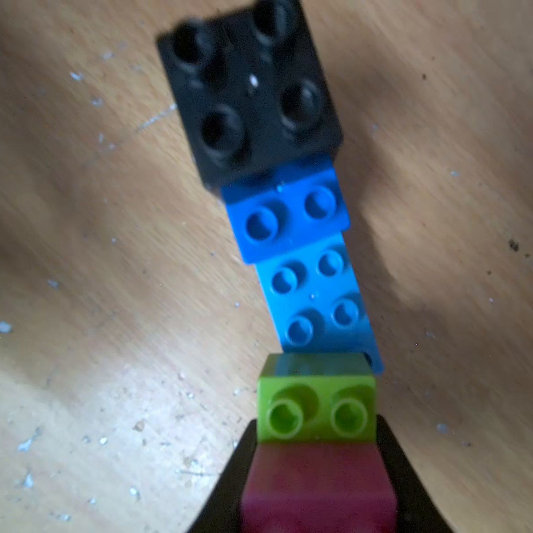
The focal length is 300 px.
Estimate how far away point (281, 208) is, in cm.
8.2
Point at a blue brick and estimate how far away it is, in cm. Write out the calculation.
Location: (308, 282)
Edge pixels: (277, 330), (362, 302)
Size in pixels = sqrt((362 - 277)^2 + (330 - 302)^2) = 89 px
Real size: about 2.7 cm
Distance = focal length * real size / size in pixels = 300 * 2.7 / 89 = 9.1 cm
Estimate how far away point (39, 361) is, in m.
0.118
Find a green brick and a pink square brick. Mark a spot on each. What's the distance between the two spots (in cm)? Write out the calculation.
Green brick: at (315, 389), depth: about 7.2 cm
Pink square brick: at (297, 476), depth: about 6.2 cm
Offset across the image: about 1.4 cm
Depth offset = 7.2 - 6.2 = 1.0 cm
Total distance = sqrt(offset across the image^2 + depth offset^2) = sqrt(1.4^2 + 1.0^2) = 1.7 cm
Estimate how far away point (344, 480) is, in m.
0.061
